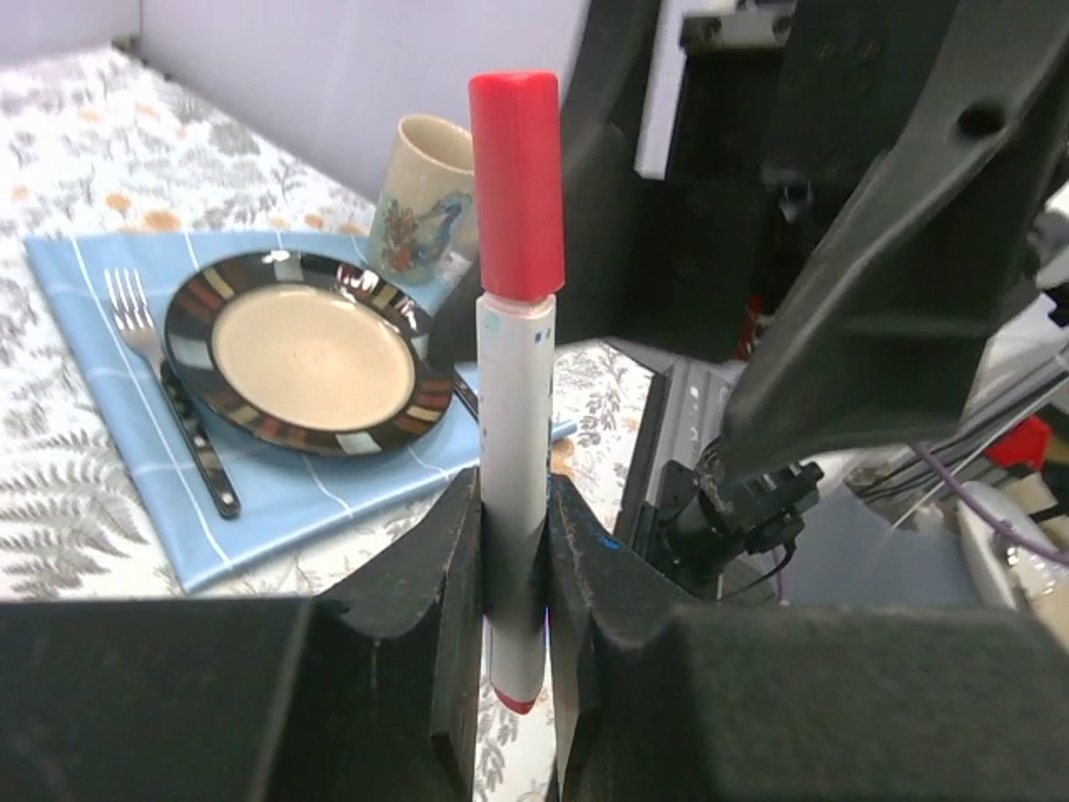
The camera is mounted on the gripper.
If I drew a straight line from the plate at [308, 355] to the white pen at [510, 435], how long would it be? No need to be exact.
45 cm.

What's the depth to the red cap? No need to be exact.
9 cm.

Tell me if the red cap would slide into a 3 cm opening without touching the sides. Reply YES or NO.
YES.

